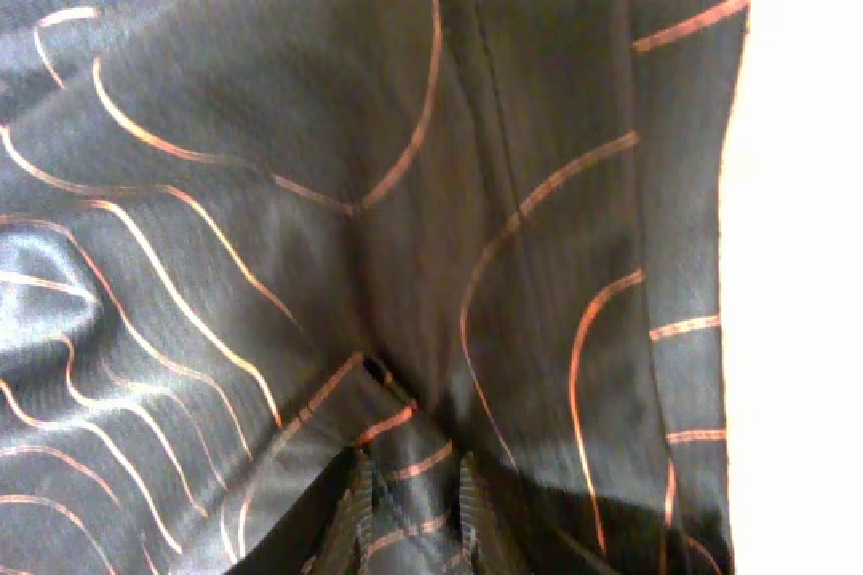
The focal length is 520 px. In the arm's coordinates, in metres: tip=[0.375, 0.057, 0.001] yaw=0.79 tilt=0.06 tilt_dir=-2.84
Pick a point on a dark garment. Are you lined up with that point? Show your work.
Dark garment: pixel (314, 326)
Spot straight below the gripper: (413, 467)
Gap right in the image ≈ -0.018 m
Gap up in the image ≈ 0.026 m
Image right, in the arm's axes = (cos(yaw), sin(yaw)) = (cos(0.79), sin(0.79)) = (0.704, 0.710)
Image up, in the arm's axes = (-sin(yaw), cos(yaw)) = (-0.710, 0.704)
Move = gap right × image right + gap up × image up = -0.018 × (0.704, 0.710) + 0.026 × (-0.710, 0.704) = (-0.031, 0.006) m
Goal = tip + move = (0.375, 0.057) + (-0.031, 0.006) = (0.344, 0.063) m
Distance to move = √((-0.031)² + 0.006²) = 0.032 m
Lined up (within 0.02 m)? 0.032 ≥ 0.02, so no
